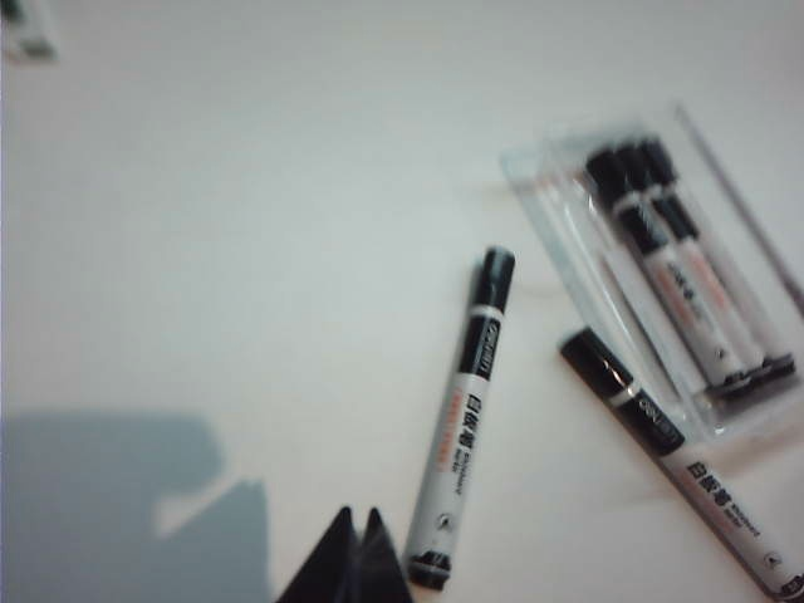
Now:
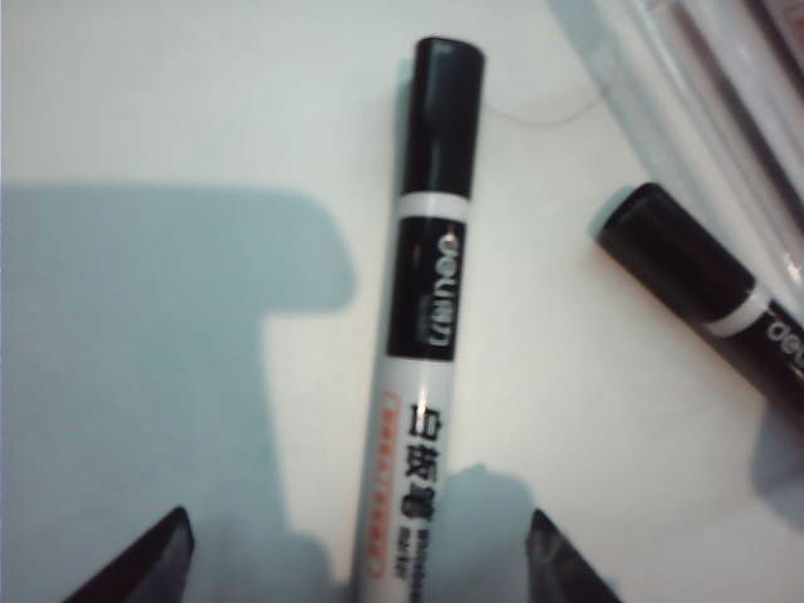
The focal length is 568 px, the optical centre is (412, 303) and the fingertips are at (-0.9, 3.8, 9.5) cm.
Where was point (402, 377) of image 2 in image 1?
[464, 381]
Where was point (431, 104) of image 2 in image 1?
[493, 271]
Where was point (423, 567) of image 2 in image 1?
[465, 471]
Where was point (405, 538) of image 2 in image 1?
[458, 454]
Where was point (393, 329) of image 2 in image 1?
[462, 362]
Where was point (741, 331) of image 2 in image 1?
[626, 402]
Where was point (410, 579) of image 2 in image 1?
[458, 474]
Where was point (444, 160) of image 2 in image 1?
[496, 294]
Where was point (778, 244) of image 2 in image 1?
[650, 374]
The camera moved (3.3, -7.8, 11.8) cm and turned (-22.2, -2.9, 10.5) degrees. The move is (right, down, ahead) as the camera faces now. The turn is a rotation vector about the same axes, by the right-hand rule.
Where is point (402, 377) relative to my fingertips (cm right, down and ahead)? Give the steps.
In image 1: (464, 381)
Lens distortion: small
Corrected for the turn = (464, 381) rotated by (22.2, 2.9, -10.5) degrees = (488, 144)
Parallax in y = 144 - 377 = -233 px
Pixels from centre = 144 - 303 = -159 px
Depth = (focal length · move down - pixels from centre · move ahead) / parallax = (568 · (-7.8) - (-159) · 11.8) / (-233) = (-4430.4 - (-1876.2)) / (-233) = -2554.2 / (-233) = 11.0 cm
Right of the camera = (x - centre x) · depth / focal length = (402 - 412) · 11.0 / 568 = -0.2 cm
Down from the camera = (y - centre y) · depth / focal length = (377 - 303) · 11.0 / 568 = 1.4 cm
Offset = (right, down, depth) - fingertips = (-0.2, 1.4, 11.0) - (-0.9, 3.8, 9.5) = (0.7, -2.4, 1.5) cm
If I closed now, would that point be between the fingertips? no
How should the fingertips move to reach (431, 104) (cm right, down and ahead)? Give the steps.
In image 1: (493, 271)
Lens distortion: small
Corrected for the turn = (493, 271) rotated by (22.2, 2.9, -10.5) degrees = (503, 13)
Parallax in y = 13 - 104 = -91 px
Pixels from centre = 13 - 303 = -290 px
Depth = (focal length · move down - pixels from centre · move ahead) / parallax = (568 · (-7.8) - (-290) · 11.8) / (-91) = (-4430.4 - (-3422)) / (-91) = -1008.4 / (-91) = 11.1 cm
Right of the camera = (x - centre x) · depth / focal length = (431 - 412) · 11.1 / 568 = 0.4 cm
Down from the camera = (y - centre y) · depth / focal length = (104 - 303) · 11.1 / 568 = -3.9 cm
Offset = (right, down, depth) - fingertips = (0.4, -3.9, 11.1) - (-0.9, 3.8, 9.5) = (1.3, -7.7, 1.6) cm
If I closed now, would that point be between the fingertips? no
